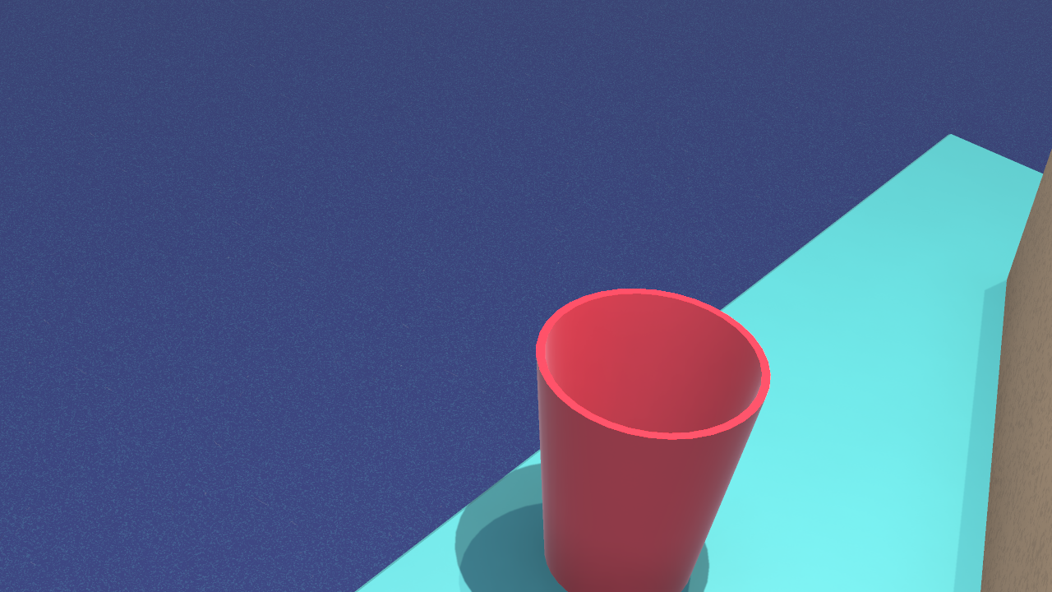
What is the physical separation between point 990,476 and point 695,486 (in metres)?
0.181

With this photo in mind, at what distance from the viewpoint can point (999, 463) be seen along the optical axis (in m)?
0.621

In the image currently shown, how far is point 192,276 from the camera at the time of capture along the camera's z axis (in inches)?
87.71

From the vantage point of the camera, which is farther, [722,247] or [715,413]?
[722,247]

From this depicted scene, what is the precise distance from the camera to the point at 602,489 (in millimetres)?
518

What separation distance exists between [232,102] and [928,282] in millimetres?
2029

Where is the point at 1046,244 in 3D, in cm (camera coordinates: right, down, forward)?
(21.8, -2.2, 64.7)

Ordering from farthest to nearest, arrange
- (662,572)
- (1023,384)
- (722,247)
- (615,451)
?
(722,247)
(1023,384)
(662,572)
(615,451)

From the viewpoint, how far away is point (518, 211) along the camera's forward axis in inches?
95.97

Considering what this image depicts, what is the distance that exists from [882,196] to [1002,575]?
11.92 inches

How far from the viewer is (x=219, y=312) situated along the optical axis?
7.113 feet

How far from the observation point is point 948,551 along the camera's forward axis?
602 millimetres

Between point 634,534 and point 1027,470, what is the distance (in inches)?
5.65

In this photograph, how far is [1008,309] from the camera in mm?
717

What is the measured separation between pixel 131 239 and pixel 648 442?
6.234ft

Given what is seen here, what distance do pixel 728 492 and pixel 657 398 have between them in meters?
0.065

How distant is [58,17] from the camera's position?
281.0cm

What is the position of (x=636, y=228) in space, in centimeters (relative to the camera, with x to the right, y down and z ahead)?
(17.4, -10.7, 243.0)

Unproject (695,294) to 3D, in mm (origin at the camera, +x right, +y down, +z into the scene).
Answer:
(253, -2, 2302)

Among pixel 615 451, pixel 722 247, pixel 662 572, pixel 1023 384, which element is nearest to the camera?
pixel 615 451

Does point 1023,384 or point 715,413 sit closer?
point 715,413

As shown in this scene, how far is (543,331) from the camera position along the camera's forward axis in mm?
534

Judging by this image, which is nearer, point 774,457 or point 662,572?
point 662,572
